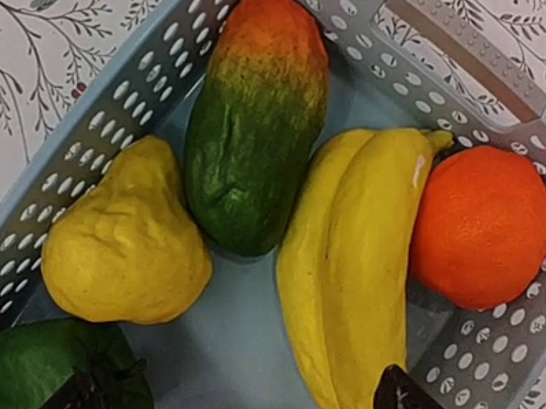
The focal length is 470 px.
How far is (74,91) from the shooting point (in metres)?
0.231

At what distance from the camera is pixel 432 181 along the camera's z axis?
0.189 metres

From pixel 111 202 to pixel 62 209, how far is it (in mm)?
28

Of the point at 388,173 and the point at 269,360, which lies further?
the point at 269,360

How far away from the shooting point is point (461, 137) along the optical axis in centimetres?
22.8

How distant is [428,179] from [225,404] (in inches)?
6.04

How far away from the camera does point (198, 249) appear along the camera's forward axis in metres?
0.189

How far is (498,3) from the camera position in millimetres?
259

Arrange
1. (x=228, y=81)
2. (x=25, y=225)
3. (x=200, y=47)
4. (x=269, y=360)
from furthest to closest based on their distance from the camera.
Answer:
1. (x=269, y=360)
2. (x=200, y=47)
3. (x=228, y=81)
4. (x=25, y=225)

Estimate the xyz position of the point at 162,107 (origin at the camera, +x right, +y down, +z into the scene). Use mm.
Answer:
(-54, -47, 219)

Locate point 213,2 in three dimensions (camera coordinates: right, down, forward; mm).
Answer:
(-24, -85, 183)

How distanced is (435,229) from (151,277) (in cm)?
11.4

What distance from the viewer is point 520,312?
0.644 ft

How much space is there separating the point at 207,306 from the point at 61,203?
0.300 feet

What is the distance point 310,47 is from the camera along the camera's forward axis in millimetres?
198

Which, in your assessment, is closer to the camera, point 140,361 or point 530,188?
point 530,188

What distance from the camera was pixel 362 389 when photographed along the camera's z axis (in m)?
0.180

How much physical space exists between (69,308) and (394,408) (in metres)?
0.137

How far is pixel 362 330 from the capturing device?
0.175 metres

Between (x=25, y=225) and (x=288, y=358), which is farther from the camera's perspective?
(x=288, y=358)

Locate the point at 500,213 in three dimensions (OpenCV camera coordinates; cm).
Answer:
(9.1, 0.5, 17.3)

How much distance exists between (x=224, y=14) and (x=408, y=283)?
16.7 centimetres

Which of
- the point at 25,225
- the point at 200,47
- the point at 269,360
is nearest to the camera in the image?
the point at 25,225
